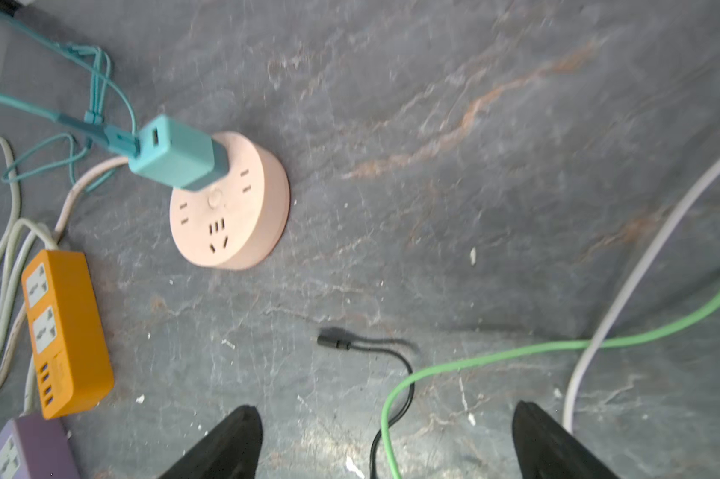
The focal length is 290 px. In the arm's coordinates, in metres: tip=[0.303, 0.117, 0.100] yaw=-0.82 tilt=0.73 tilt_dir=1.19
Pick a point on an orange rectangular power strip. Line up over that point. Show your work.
Orange rectangular power strip: at (64, 327)
Going straight down, the gripper lands at: (435, 367)
Offset right in the picture ≈ -0.350 m
Offset up in the picture ≈ 0.019 m
Picture right, in the arm's axes = (cos(yaw), sin(yaw)) = (cos(-0.82), sin(-0.82)) = (0.682, -0.731)
Picture up, in the arm's axes = (-sin(yaw), cos(yaw)) = (0.731, 0.682)
Move = offset right × picture right + offset up × picture up = -0.350 × (0.682, -0.731) + 0.019 × (0.731, 0.682) = (-0.225, 0.269) m
Goal = tip + move = (0.303, 0.117) + (-0.225, 0.269) = (0.078, 0.386) m
Distance to move = √((-0.225)² + 0.269²) = 0.351 m
Lined up before moving (within 0.02 m)? 0.351 ≥ 0.02, so no
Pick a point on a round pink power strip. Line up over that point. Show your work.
Round pink power strip: at (237, 223)
Going straight down, the gripper lands at: (435, 367)
Offset right in the picture ≈ -0.136 m
Offset up in the picture ≈ 0.092 m
Picture right, in the arm's axes = (cos(yaw), sin(yaw)) = (cos(-0.82), sin(-0.82)) = (0.682, -0.731)
Picture up, in the arm's axes = (-sin(yaw), cos(yaw)) = (0.731, 0.682)
Move = offset right × picture right + offset up × picture up = -0.136 × (0.682, -0.731) + 0.092 × (0.731, 0.682) = (-0.026, 0.162) m
Goal = tip + move = (0.303, 0.117) + (-0.026, 0.162) = (0.277, 0.279) m
Distance to move = √((-0.026)² + 0.162²) = 0.164 m
Lined up before moving (within 0.02 m)? 0.164 ≥ 0.02, so no
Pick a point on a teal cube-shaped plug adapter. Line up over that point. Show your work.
Teal cube-shaped plug adapter: at (175, 152)
Going straight down, the gripper lands at: (435, 367)
Offset right in the picture ≈ -0.150 m
Offset up in the picture ≈ 0.128 m
Picture right, in the arm's axes = (cos(yaw), sin(yaw)) = (cos(-0.82), sin(-0.82)) = (0.682, -0.731)
Picture up, in the arm's axes = (-sin(yaw), cos(yaw)) = (0.731, 0.682)
Move = offset right × picture right + offset up × picture up = -0.150 × (0.682, -0.731) + 0.128 × (0.731, 0.682) = (-0.009, 0.197) m
Goal = tip + move = (0.303, 0.117) + (-0.009, 0.197) = (0.294, 0.314) m
Distance to move = √((-0.009)² + 0.197²) = 0.197 m
Lined up before moving (within 0.02 m)? 0.197 ≥ 0.02, so no
